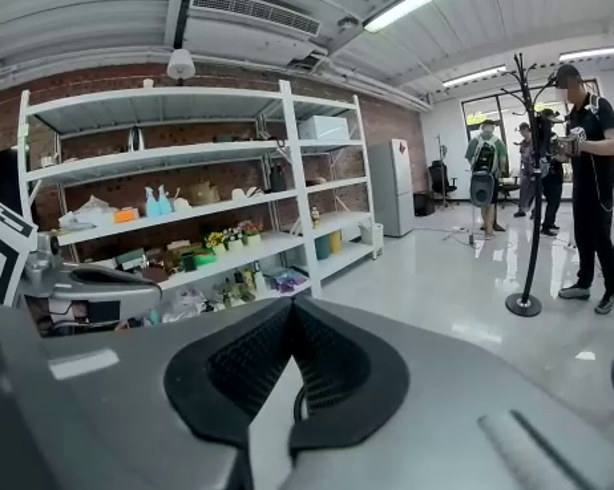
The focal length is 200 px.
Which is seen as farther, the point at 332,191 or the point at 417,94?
the point at 417,94

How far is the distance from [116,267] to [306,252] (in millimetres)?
1519

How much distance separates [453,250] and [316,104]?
7.444 feet

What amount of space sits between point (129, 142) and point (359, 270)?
2.330 m

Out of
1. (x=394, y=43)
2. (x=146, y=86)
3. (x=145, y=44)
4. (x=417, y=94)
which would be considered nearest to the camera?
(x=146, y=86)

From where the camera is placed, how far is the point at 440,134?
13.073ft

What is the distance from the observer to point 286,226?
7.304 feet

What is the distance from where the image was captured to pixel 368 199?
2.180 m

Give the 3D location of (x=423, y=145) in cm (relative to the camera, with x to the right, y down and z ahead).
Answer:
(304.4, -244.9, 437.6)

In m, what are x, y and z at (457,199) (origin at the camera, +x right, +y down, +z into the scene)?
(3.768, -0.985, 4.292)

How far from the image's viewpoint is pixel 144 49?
3.029 ft

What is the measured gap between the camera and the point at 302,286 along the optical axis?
69.34 inches

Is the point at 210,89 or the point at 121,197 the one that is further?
the point at 121,197

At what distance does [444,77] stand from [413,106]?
3.334 feet

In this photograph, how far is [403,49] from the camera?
74.26 inches

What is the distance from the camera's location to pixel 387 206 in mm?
2860

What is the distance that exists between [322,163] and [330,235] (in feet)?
3.136

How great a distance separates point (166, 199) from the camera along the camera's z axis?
1112 mm

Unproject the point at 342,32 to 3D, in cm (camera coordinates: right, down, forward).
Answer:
(44.9, -238.6, 151.4)

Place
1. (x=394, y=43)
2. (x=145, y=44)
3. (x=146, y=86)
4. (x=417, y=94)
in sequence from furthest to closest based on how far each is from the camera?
1. (x=417, y=94)
2. (x=394, y=43)
3. (x=145, y=44)
4. (x=146, y=86)

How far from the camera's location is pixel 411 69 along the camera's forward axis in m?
2.511

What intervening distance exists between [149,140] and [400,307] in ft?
8.227

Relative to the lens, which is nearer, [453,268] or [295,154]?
[295,154]
